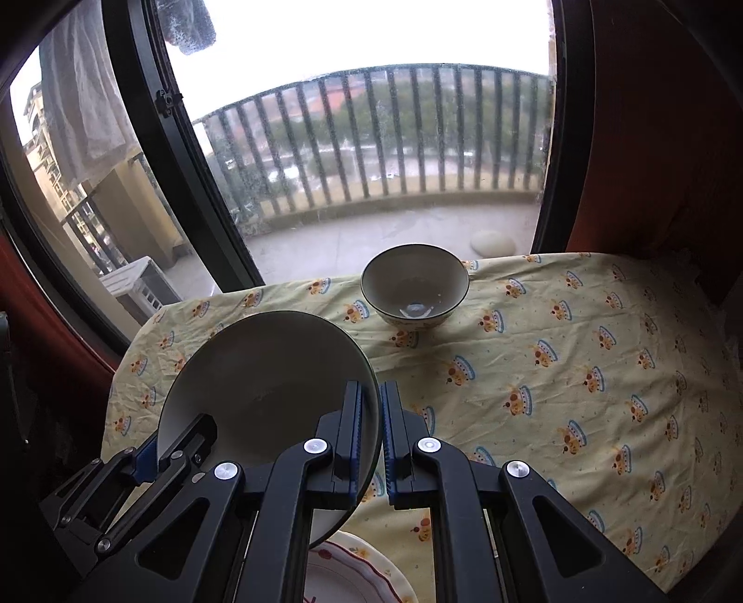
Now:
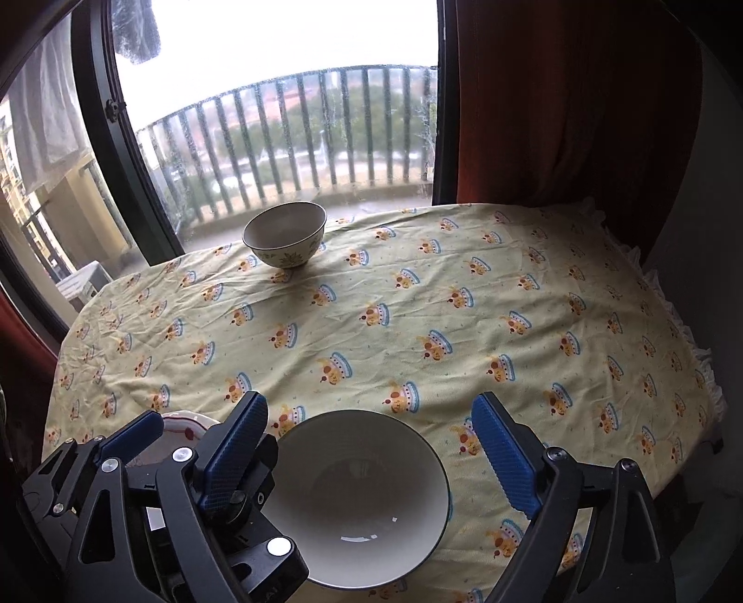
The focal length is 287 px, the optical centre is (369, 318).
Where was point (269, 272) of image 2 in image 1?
[387, 330]
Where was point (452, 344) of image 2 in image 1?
[587, 436]
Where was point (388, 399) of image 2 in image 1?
hidden
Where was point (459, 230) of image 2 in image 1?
[584, 289]
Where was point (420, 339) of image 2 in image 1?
[561, 431]
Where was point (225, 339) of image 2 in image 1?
hidden
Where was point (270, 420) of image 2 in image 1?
[410, 523]
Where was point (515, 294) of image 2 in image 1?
[637, 375]
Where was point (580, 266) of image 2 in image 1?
[682, 335]
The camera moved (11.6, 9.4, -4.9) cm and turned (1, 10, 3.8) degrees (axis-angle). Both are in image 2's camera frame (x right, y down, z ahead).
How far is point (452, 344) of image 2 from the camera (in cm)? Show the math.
In image 1: (587, 436)
Lens distortion: too large to triangulate
Estimated depth ≈ 32.4 cm
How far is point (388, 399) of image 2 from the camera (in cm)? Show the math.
In image 1: hidden, so can't triangulate
Estimated depth ≈ 28.2 cm
